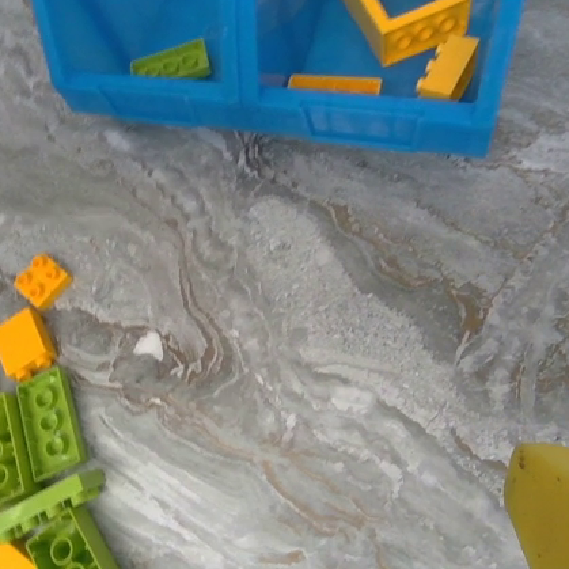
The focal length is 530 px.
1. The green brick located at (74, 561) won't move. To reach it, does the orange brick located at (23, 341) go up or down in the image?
down
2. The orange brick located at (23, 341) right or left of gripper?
left
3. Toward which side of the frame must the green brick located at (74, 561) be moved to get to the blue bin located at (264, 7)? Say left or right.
right
